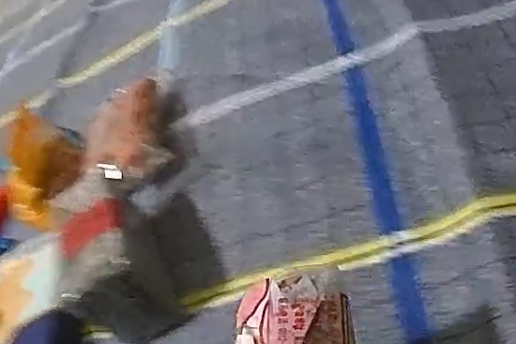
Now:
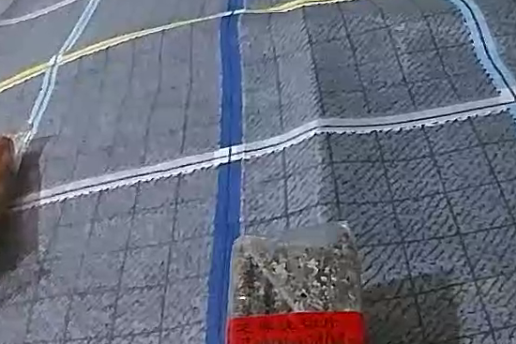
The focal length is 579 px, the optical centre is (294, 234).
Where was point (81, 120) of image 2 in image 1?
[209, 61]
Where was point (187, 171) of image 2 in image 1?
[317, 77]
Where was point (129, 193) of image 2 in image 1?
[270, 102]
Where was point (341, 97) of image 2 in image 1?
[427, 7]
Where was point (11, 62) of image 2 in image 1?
[121, 35]
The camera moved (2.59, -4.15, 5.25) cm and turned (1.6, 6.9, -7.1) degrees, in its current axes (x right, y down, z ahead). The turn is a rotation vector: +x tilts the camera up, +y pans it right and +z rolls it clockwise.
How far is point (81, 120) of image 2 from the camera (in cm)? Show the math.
In image 1: (209, 61)
Lens distortion: too large to triangulate
Depth by eye ~ 24.8 cm
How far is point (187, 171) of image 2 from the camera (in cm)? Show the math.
In image 1: (317, 77)
Lens distortion: small
With the camera's turn undone = (317, 77) rotated by (-1.6, -6.9, 7.1) degrees = (266, 94)
Disparity in x = 266 - 187 = 79 px
Pixels from centre = 266 - 294 = -28 px
Depth = (focal length * move right - pixels from centre * move ahead) / disparity = (579 * 2.59 - (-28) * 5.25) / 79 = (1499.61 - (-147)) / 79 = 1646.61 / 79 = 20.8 cm
